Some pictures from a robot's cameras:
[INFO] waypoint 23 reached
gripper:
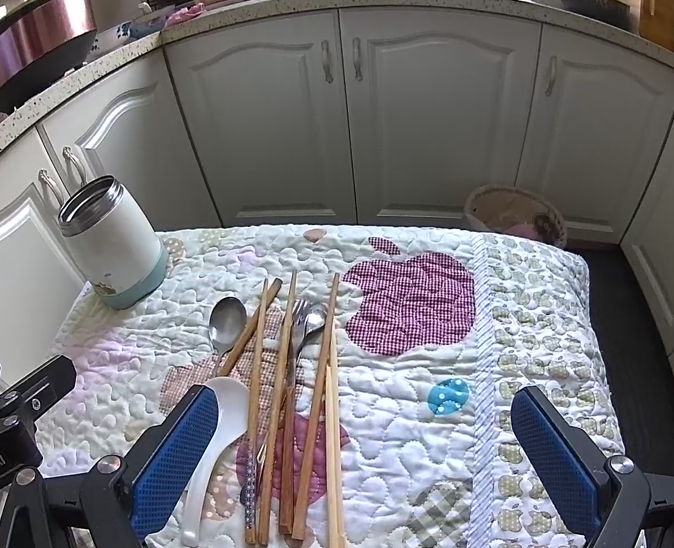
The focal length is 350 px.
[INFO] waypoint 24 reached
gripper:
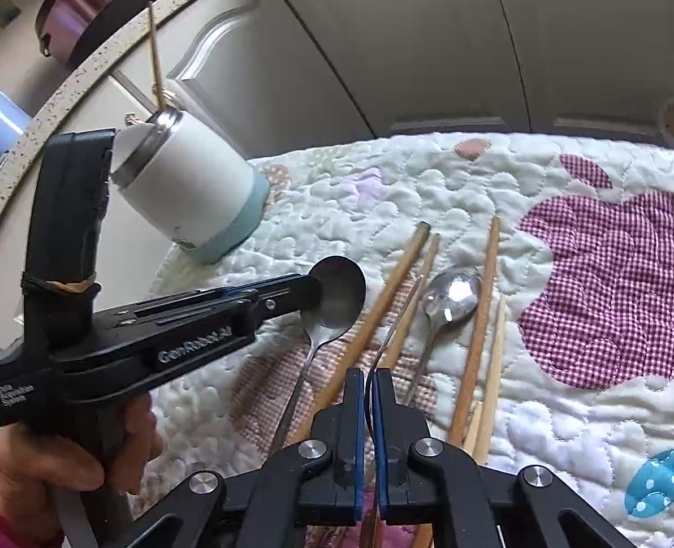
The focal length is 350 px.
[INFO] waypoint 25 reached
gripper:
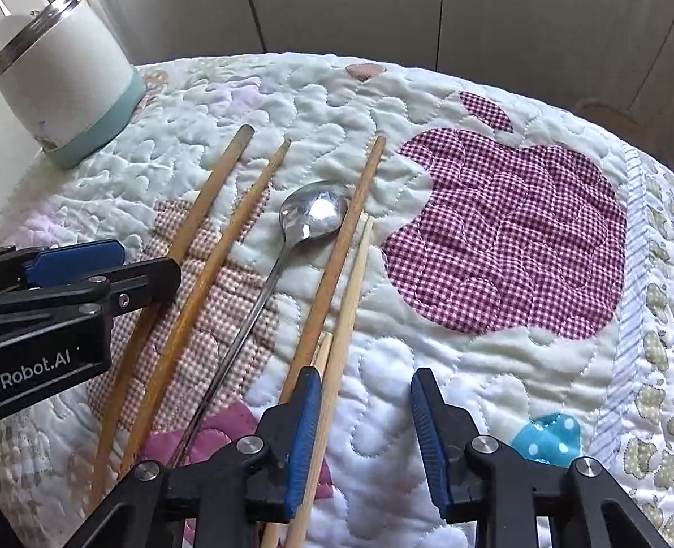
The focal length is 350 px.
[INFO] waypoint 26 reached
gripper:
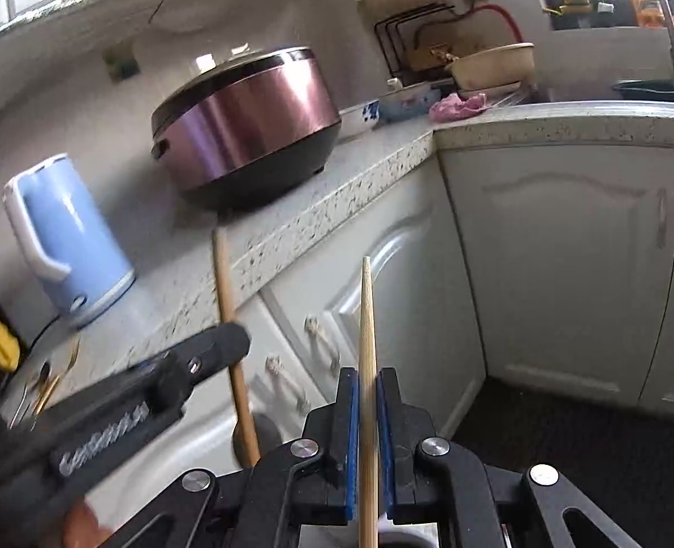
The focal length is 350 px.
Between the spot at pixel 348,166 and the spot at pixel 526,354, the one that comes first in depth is the spot at pixel 348,166.
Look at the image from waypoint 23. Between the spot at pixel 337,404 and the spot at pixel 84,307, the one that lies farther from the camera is the spot at pixel 84,307.
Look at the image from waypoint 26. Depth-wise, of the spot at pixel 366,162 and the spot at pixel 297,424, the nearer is the spot at pixel 297,424.
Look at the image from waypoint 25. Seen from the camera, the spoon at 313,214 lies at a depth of 16.0 cm.
